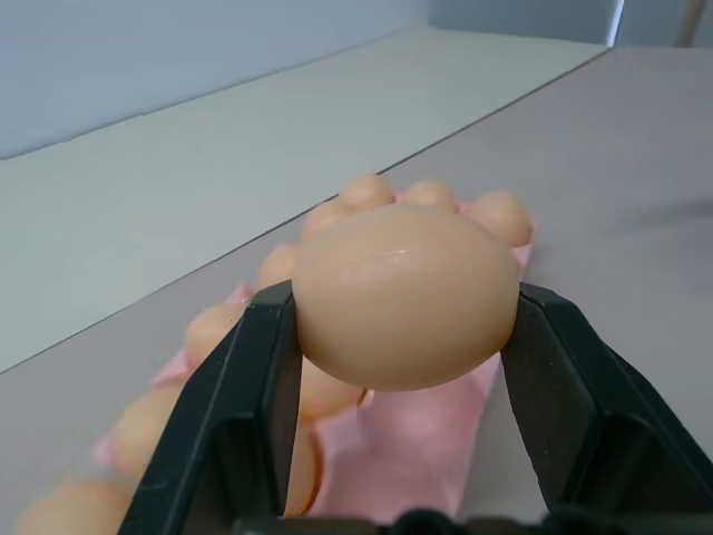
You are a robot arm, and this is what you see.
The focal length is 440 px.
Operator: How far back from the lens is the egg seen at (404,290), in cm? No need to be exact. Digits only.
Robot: 8
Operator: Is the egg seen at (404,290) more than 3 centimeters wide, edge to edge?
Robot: Yes.
